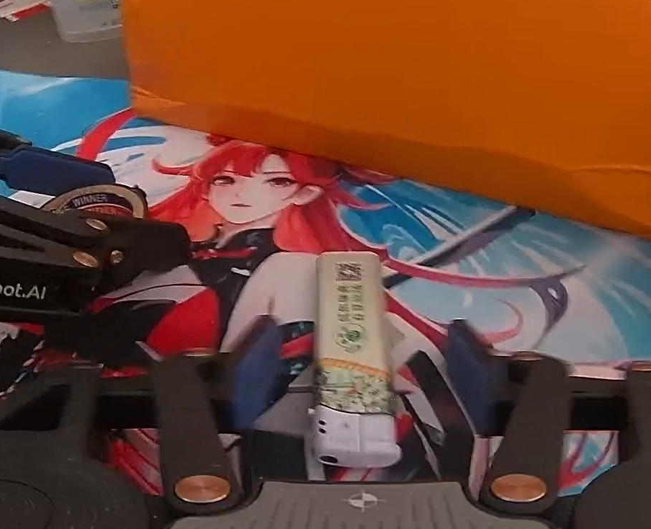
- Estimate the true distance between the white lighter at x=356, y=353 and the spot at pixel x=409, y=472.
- 3.6 cm
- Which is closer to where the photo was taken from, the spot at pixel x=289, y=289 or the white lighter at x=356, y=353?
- the white lighter at x=356, y=353
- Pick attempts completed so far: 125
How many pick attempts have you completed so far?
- 125 pick attempts
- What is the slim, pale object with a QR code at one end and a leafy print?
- It looks like a lighter.
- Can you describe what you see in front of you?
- A pale lighter lies between my gripper fingers on a mat printed with an anime-style character. A large orange object covers the upper right of the view, and part of a black and blue device is at the left.
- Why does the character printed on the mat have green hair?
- Her hair is red, not green.
